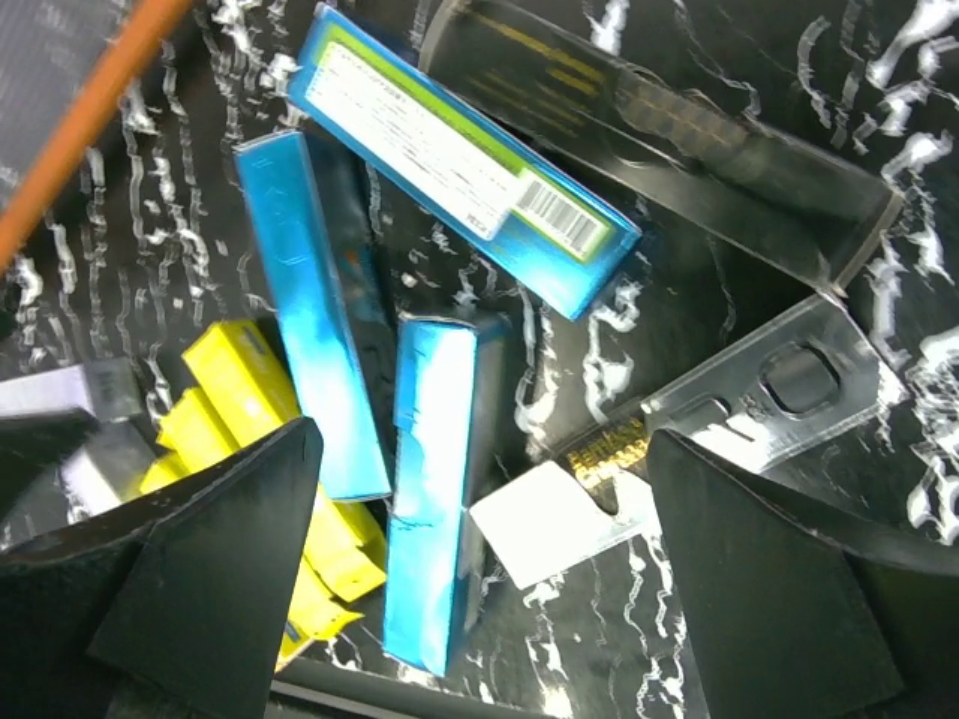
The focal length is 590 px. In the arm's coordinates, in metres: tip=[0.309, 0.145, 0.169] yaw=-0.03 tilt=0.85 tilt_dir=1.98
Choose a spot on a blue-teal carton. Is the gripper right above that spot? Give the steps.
Blue-teal carton: pixel (451, 358)
Where the gripper would land: (619, 369)
Error right in the picture: about -0.065 m
Error up in the picture: about 0.008 m
Picture right, in the arm's axes = (cos(yaw), sin(yaw)) = (cos(-0.03), sin(-0.03)) = (1.000, -0.030)
Picture up, in the arm's axes = (-sin(yaw), cos(yaw)) = (0.030, 1.000)
Move = error right * picture right + error up * picture up = -0.065 * (1.000, -0.030) + 0.008 * (0.030, 1.000) = (-0.065, 0.010) m
Target = tip + move = (0.309, 0.145) + (-0.065, 0.010) = (0.244, 0.155) m
Distance to move = sqrt((-0.065)^2 + 0.010^2) = 0.066 m
Lined up (within 0.02 m)? 0.066 >= 0.02, so no
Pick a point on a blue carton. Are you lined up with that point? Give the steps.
Blue carton: pixel (537, 223)
Where the gripper would land: (619, 369)
Error right in the picture: about -0.027 m
Error up in the picture: about 0.067 m
Picture right, in the arm's axes = (cos(yaw), sin(yaw)) = (cos(-0.03), sin(-0.03)) = (1.000, -0.030)
Picture up, in the arm's axes = (-sin(yaw), cos(yaw)) = (0.030, 1.000)
Move = error right * picture right + error up * picture up = -0.027 * (1.000, -0.030) + 0.067 * (0.030, 1.000) = (-0.025, 0.068) m
Target = tip + move = (0.309, 0.145) + (-0.025, 0.068) = (0.284, 0.213) m
Distance to move = sqrt((-0.025)^2 + 0.068^2) = 0.072 m
Lined up (within 0.02 m)? 0.072 >= 0.02, so no
